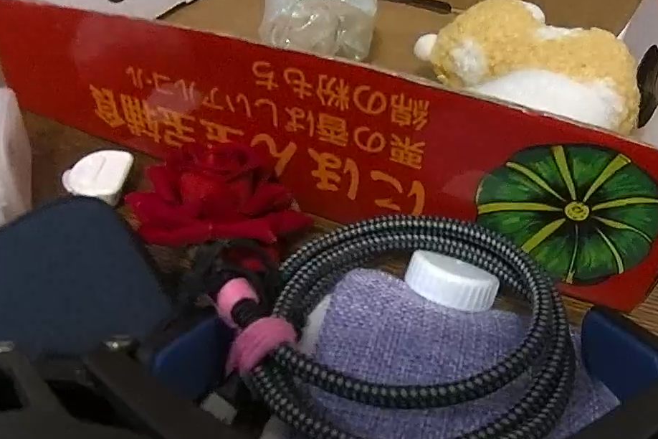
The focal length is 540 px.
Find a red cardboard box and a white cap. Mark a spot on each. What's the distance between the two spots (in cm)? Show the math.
Red cardboard box: pixel (336, 124), depth ≈ 16.7 cm
White cap: pixel (451, 275), depth ≈ 15.6 cm
Gap across the image ≈ 5.8 cm
Depth gap = 16.7 − 15.6 = 1.1 cm
Total distance = √(gap across the image² + depth gap²) = √(5.8² + 1.1²) = 5.9 cm
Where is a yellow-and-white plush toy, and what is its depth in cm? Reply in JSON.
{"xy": [552, 66], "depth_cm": 20.4}
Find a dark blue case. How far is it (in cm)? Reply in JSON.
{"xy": [36, 281], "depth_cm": 11.6}
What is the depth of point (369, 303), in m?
0.145
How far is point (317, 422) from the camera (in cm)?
10.4
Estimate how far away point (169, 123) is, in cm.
19.7
